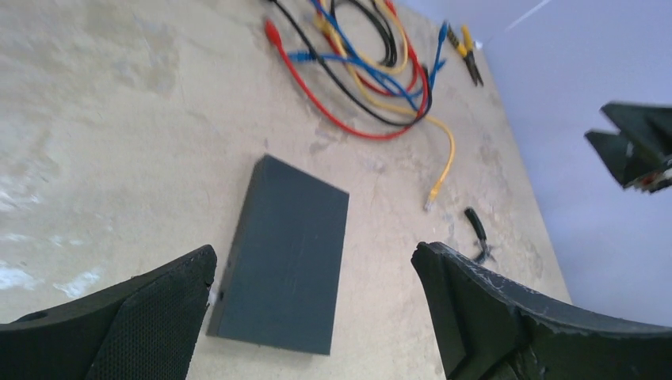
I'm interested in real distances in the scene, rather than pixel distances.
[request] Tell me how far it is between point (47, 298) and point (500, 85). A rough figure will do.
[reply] Approx. 90 centimeters.
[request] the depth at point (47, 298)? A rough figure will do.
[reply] Approx. 21 centimeters.
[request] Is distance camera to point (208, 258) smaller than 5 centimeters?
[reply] No.
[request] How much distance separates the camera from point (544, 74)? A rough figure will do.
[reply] Approx. 75 centimeters.
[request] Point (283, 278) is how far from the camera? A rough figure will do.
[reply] Approx. 28 centimeters.
